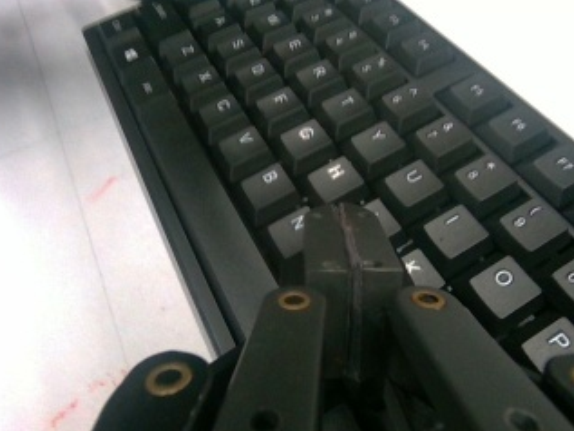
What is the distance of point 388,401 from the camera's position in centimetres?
7.6

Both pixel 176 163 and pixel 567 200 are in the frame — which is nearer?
pixel 567 200

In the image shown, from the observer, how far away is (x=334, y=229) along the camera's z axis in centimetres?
8.7

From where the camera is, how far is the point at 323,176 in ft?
0.403

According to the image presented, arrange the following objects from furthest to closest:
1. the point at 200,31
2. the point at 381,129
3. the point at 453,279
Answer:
1. the point at 200,31
2. the point at 381,129
3. the point at 453,279

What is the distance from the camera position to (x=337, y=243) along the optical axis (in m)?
0.082

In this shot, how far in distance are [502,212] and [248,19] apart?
0.420 feet

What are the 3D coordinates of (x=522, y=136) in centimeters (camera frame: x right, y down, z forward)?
(7.4, -2.5, 12.0)

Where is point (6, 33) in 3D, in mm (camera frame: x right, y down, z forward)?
(-148, -96, 211)

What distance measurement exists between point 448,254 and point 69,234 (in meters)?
0.130

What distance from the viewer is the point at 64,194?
0.156 m

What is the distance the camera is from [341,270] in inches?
2.91

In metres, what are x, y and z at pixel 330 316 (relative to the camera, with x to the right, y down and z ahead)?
(0.008, 0.019, 0.075)

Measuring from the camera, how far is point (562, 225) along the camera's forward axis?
10.5 centimetres

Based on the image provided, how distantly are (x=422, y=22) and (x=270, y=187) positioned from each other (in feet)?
0.316

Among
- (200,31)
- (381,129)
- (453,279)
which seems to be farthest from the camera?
(200,31)

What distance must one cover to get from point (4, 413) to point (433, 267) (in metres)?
0.131

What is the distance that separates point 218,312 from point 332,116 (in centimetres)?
7.4

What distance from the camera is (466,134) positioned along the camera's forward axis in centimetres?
12.3

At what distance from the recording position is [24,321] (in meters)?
0.132

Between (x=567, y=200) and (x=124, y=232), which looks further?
(x=124, y=232)

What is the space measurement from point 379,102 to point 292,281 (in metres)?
0.073
